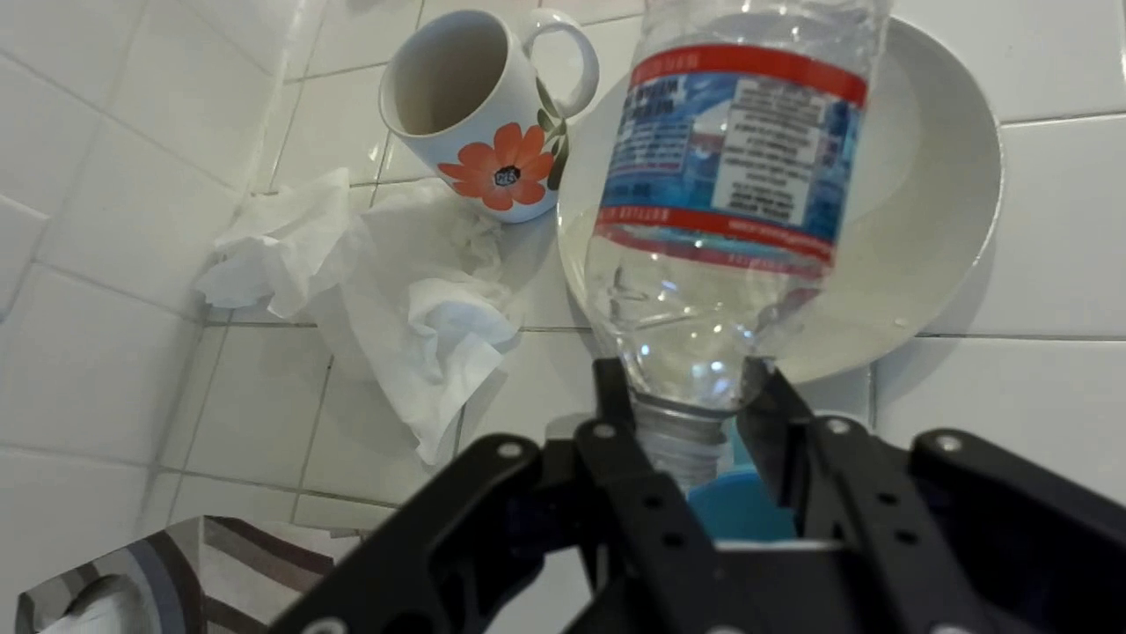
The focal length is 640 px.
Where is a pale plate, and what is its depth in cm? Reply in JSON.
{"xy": [924, 199], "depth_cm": 30.2}
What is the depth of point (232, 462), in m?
0.442
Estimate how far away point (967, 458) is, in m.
0.114
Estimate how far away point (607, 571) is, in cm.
10.4
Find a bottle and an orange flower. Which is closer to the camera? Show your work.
Bottle: at (717, 227), depth ~ 13.6 cm
Orange flower: at (502, 170), depth ~ 35.4 cm
Depths: 13.6 < 35.4
Answer: bottle
